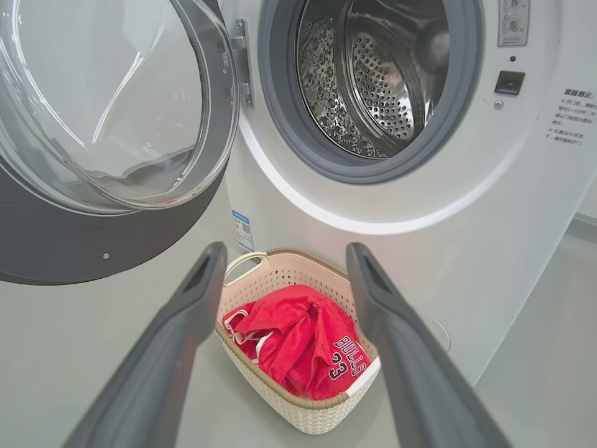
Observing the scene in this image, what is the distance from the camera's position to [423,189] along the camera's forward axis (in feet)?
1.44

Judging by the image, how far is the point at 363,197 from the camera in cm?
50.0

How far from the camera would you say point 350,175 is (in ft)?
1.64

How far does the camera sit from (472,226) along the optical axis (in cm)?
39.6

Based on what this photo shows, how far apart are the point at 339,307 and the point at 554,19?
1.471 ft

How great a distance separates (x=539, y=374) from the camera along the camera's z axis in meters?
0.55

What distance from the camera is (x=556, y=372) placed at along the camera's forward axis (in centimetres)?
55.6

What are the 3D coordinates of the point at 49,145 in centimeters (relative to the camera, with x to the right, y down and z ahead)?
(-25.7, -8.1, 29.7)

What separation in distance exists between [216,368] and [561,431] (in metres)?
0.58

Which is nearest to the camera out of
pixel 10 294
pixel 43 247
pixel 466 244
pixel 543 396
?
pixel 43 247

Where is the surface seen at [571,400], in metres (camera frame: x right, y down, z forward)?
(0.465, 0.299, 0.510)

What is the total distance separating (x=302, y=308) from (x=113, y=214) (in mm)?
323

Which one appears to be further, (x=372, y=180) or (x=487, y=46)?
(x=372, y=180)

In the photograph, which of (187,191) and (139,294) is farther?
(139,294)

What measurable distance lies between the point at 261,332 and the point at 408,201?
31.4cm

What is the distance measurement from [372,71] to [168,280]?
64.9 centimetres

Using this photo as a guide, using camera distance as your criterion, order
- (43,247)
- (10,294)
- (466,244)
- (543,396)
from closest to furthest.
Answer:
1. (43,247)
2. (466,244)
3. (543,396)
4. (10,294)

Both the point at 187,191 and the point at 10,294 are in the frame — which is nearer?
the point at 187,191

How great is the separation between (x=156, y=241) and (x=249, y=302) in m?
0.24

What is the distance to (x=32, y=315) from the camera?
64.7cm

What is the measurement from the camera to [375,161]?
1.573ft

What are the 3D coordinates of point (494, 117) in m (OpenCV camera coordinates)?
(0.211, -0.115, 0.351)

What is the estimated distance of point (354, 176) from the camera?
0.50 metres
